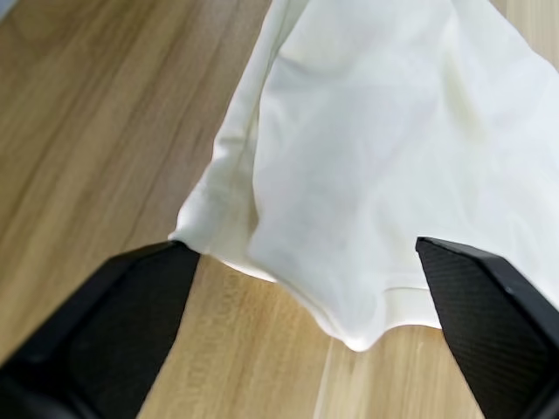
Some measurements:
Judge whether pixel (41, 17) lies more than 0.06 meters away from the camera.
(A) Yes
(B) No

(A) Yes

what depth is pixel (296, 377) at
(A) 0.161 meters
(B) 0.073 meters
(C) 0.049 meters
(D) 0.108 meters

(D) 0.108 meters

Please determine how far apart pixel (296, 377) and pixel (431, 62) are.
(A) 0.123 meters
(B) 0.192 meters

(B) 0.192 meters

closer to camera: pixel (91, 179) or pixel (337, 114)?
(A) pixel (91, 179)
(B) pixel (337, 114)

(A) pixel (91, 179)

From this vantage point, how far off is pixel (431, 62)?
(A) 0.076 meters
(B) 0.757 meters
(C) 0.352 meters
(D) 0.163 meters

(D) 0.163 meters

